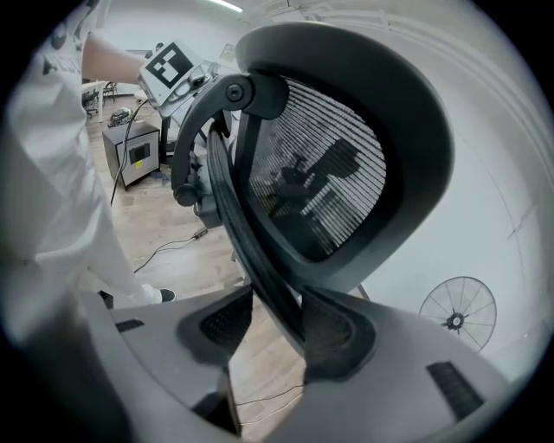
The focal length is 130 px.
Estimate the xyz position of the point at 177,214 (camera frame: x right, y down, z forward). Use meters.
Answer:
(-0.827, -0.052, 0.913)

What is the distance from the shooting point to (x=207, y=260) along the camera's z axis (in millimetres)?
853

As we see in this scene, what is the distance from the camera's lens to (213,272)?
82.8 centimetres

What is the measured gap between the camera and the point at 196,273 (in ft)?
2.501

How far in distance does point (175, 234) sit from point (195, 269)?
1.010ft

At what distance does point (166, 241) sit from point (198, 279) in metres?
0.360

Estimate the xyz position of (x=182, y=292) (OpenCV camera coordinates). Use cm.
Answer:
(-60.8, 45.6, 65.7)

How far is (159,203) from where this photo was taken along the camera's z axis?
87.0 cm

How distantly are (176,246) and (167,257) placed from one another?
101 millimetres

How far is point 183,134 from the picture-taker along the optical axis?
17.9 cm

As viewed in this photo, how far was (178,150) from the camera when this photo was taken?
0.204 m

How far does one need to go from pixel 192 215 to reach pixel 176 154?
925 millimetres

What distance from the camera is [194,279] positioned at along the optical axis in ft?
2.411

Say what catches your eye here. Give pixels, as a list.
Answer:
- frame bar (234, 208)

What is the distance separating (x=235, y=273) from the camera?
0.901m
